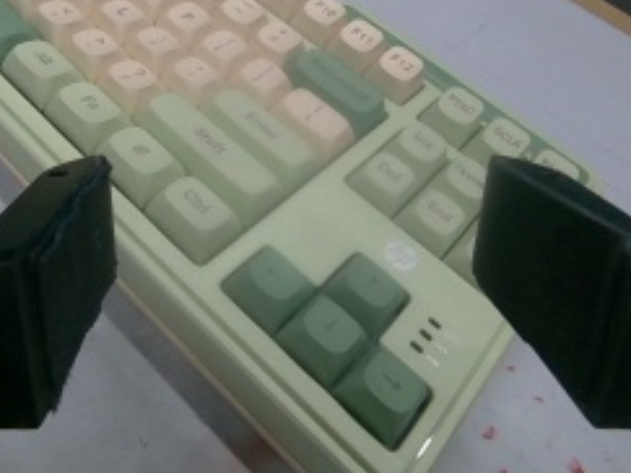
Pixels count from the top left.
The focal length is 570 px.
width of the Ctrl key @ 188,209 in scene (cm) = 2.1
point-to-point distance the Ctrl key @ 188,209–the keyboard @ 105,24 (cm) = 8.5
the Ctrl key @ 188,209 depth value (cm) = 15.4
